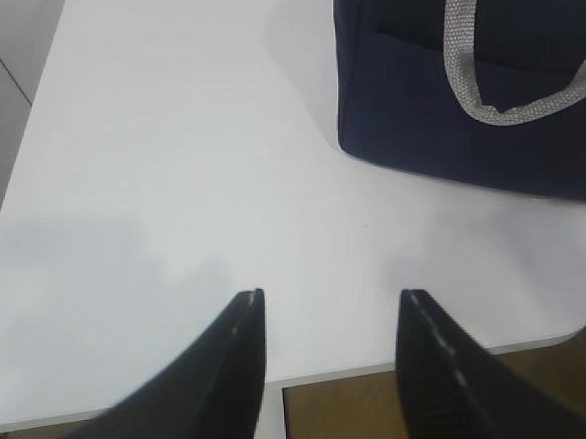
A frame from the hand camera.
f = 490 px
**Question:** Are my finger tips less than 2.4 inches off from the grey webbing handle seen at [522, 114]?
**Answer:** no

**Question:** In the left-right direction, how far is the bag seen at [503, 82] from the fingers? Round it.
**Answer:** right: 3 inches

**Question:** tell me up or down in the wrist image to point at the bag seen at [503, 82]
**Answer:** up

**Question:** Looking down the gripper's axis, how far ahead of the tips is the bag seen at [503, 82]? Round it.
**Answer:** 5 inches

